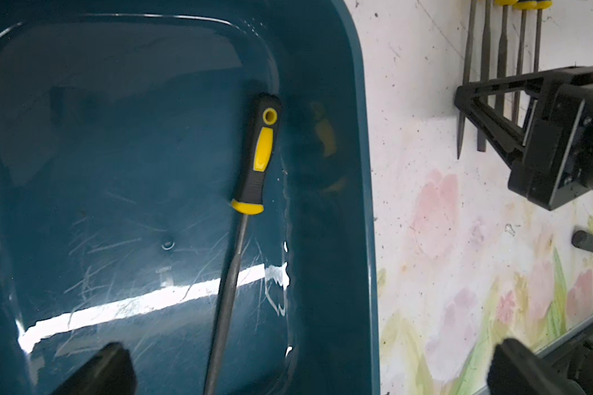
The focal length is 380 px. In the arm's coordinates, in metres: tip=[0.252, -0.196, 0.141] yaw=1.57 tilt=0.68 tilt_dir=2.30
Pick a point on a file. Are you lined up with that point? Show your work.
File: pixel (240, 241)
Going straight down, the gripper lands at: (193, 243)
Offset right in the picture ≈ 0.024 m
Offset up in the picture ≈ -0.001 m
Picture right, in the arm's axes = (cos(yaw), sin(yaw)) = (cos(1.57), sin(1.57)) = (0.001, 1.000)
Picture up, in the arm's axes = (-sin(yaw), cos(yaw)) = (-1.000, 0.001)
Move = offset right · picture right + offset up · picture up = 0.024 · (0.001, 1.000) + (-0.001) · (-1.000, 0.001) = (0.001, 0.024) m
New position = tip + move = (0.252, -0.196) + (0.001, 0.024) = (0.253, -0.172) m
Distance to move = √(0.001² + 0.024²) = 0.024 m
Lined up (within 0.02 m)? 0.024 ≥ 0.02, so no
